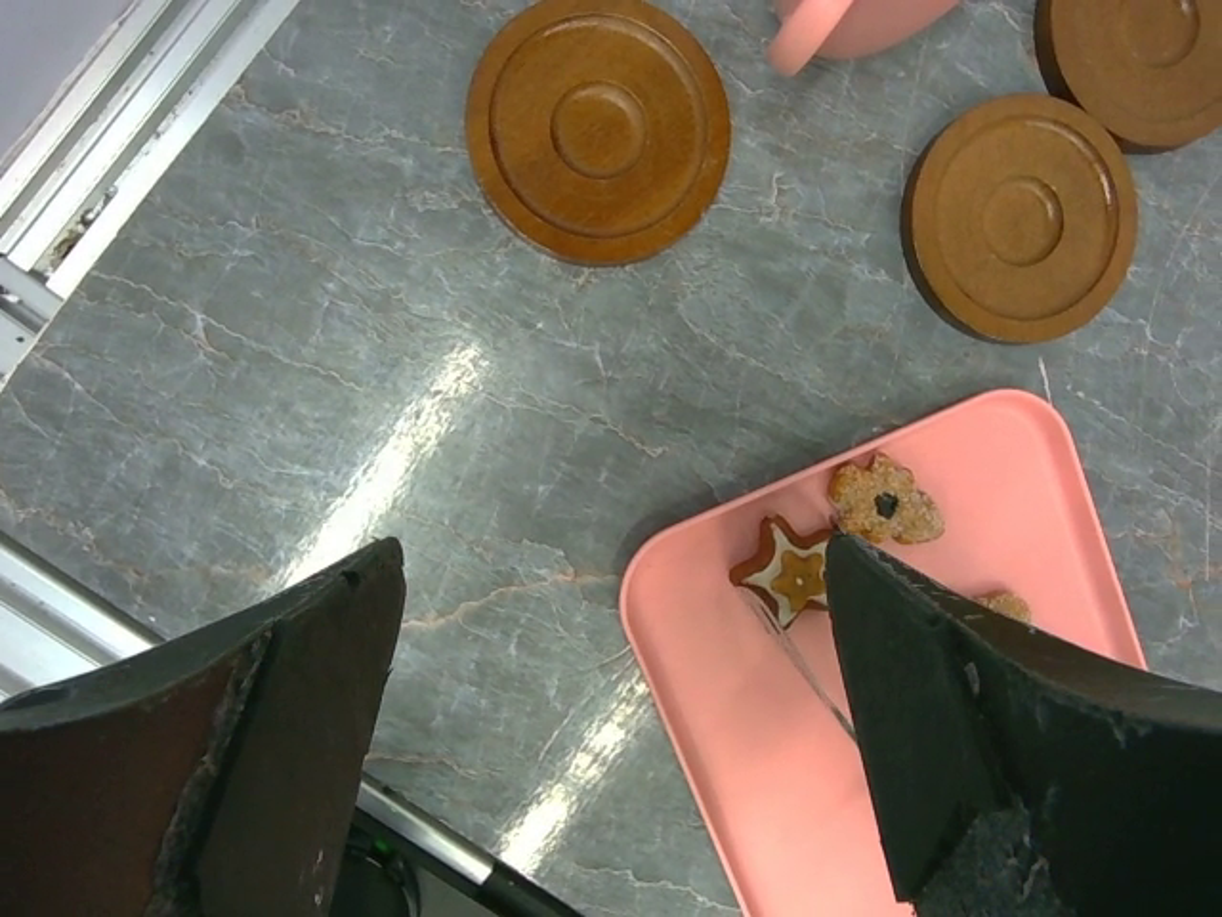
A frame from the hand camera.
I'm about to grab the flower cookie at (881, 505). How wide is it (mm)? roughly 39 mm
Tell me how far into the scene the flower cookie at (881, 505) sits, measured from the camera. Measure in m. roughly 0.331 m
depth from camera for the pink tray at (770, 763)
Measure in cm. roughly 34.2 cm
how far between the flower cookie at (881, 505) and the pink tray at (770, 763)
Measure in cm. roughly 12.8 cm
